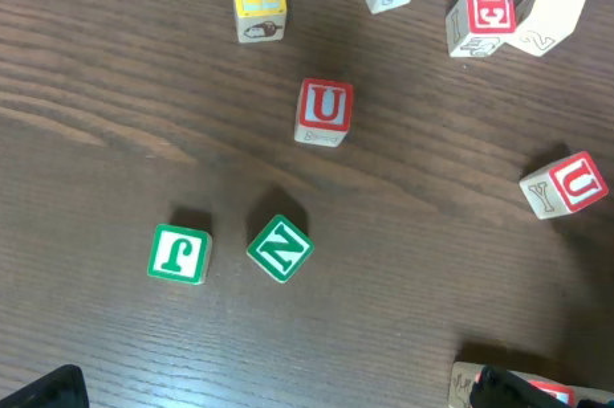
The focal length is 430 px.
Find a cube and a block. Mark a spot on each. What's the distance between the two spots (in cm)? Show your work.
Cube: at (183, 244), depth ~ 24.3 cm
Block: at (280, 249), depth ~ 24.6 cm
Difference in the image plane ~ 5.4 cm
Depth difference = 24.6 - 24.3 = 0.3 cm
Total distance = sqrt(difference in the image plane**2 + depth difference**2) = sqrt(5.4**2 + 0.3**2) = 5.4 cm
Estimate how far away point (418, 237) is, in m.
0.283
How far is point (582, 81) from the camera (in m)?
0.299
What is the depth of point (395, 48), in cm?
29.3
